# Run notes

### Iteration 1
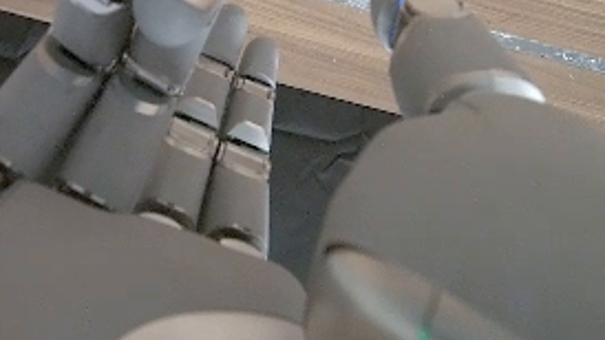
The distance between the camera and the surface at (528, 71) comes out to 41.9 cm.
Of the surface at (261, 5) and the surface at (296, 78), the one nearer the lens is the surface at (261, 5).

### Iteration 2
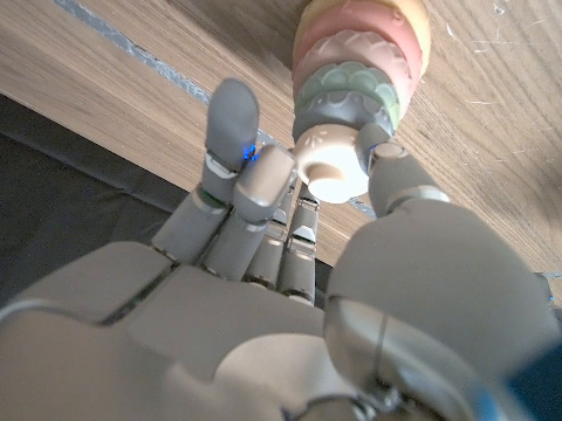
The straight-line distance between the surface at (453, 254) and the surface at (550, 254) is 43.8 cm.
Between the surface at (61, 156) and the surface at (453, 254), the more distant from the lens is the surface at (61, 156).
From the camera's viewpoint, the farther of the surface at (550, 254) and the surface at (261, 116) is the surface at (550, 254).
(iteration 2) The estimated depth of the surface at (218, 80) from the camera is 25.1 cm.
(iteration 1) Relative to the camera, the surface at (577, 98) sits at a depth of 46.3 cm.
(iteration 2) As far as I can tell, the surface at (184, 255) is 8.5 cm from the camera.
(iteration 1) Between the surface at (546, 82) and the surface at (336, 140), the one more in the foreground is the surface at (546, 82).
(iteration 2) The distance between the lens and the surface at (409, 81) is 15.4 cm.
